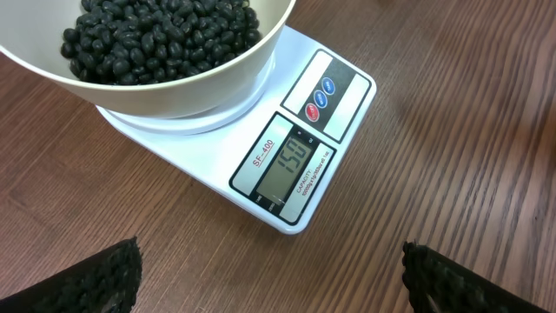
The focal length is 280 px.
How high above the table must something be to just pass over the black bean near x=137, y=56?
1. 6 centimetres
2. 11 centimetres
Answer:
1. 6 centimetres
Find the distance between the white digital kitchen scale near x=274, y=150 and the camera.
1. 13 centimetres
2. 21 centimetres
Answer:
2. 21 centimetres
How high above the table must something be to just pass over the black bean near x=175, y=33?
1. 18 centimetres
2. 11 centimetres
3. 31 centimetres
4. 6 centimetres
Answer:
4. 6 centimetres
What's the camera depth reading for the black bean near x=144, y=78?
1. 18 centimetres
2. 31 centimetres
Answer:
1. 18 centimetres
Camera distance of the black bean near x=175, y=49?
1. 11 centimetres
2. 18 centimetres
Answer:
2. 18 centimetres
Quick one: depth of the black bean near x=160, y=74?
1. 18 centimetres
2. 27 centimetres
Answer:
1. 18 centimetres
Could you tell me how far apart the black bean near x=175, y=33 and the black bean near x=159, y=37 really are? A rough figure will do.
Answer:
1 centimetre
